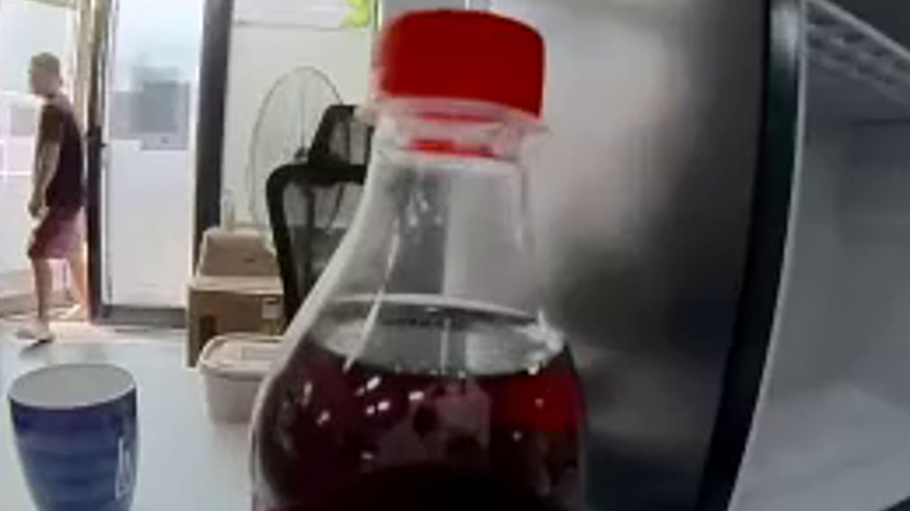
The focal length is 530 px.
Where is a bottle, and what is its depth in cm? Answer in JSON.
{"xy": [421, 393], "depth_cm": 9.5}
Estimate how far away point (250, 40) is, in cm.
298.6
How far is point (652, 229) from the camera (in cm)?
23.8
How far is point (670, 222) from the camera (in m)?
0.226
